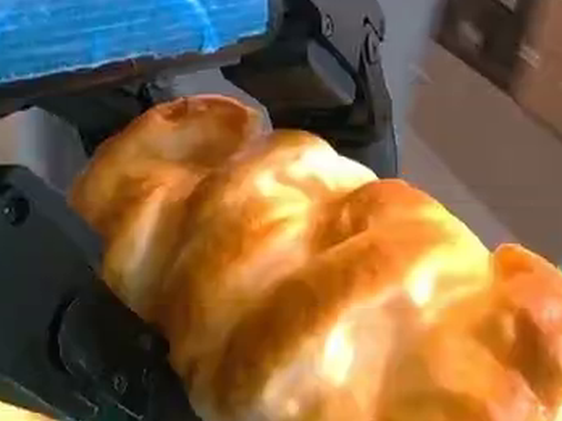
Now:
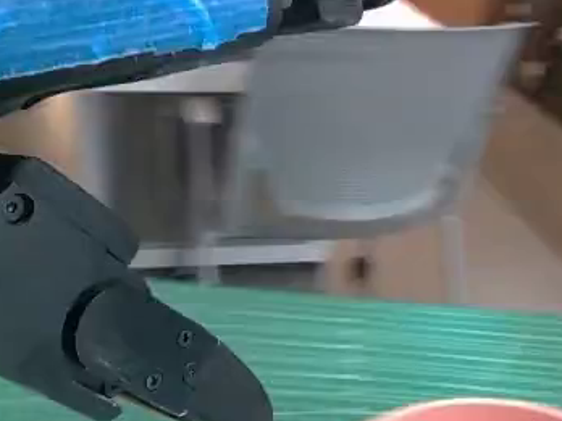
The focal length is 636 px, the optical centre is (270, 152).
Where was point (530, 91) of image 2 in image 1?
[465, 50]
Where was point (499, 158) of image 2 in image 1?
[437, 118]
